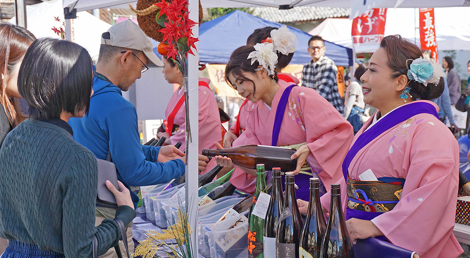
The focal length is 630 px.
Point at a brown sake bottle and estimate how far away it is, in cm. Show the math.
Position in the image: (257, 156)
Endpoints: (202, 151), (296, 160)
Size in pixels = √((296 − 202)² + (160 − 151)²) = 94 px
True size ≈ 37.8 cm
Depth = focal length × true size ÷ size in pixels = 630 × 37.8 ÷ 94 = 253.3 cm
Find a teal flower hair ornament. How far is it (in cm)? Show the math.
Position in the image: (425, 71)
Endpoints: (408, 69), (443, 73)
Size in pixels = √((443 − 408)² + (73 − 69)²) = 35 px
True size ≈ 12.6 cm
Depth = focal length × true size ÷ size in pixels = 630 × 12.6 ÷ 35 = 226.8 cm
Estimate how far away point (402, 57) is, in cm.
234.6
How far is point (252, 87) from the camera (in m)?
2.82
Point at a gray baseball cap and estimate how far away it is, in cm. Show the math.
Position in the image: (131, 39)
Endpoints: (110, 28), (162, 62)
Size in pixels = √((162 − 110)² + (62 − 28)²) = 62 px
True size ≈ 25.3 cm
Depth = focal length × true size ÷ size in pixels = 630 × 25.3 ÷ 62 = 257.1 cm
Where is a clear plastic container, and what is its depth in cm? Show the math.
Position in the image: (218, 204)
Endpoints: (198, 213), (242, 198)
Size in pixels = √((242 − 198)² + (213 − 198)²) = 46 px
True size ≈ 20.8 cm
Depth = focal length × true size ÷ size in pixels = 630 × 20.8 ÷ 46 = 284.9 cm
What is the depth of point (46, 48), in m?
1.98
